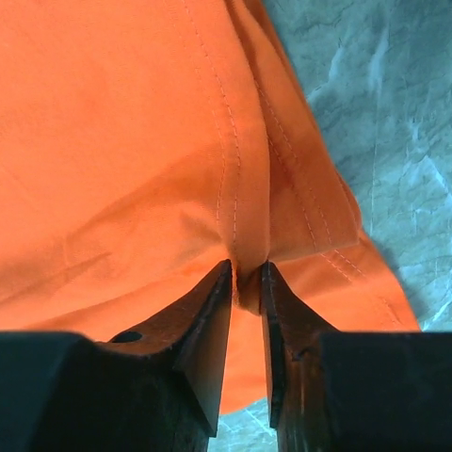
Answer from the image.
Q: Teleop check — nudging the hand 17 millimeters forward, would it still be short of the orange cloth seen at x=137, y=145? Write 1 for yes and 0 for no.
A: 1
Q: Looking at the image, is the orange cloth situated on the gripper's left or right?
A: left
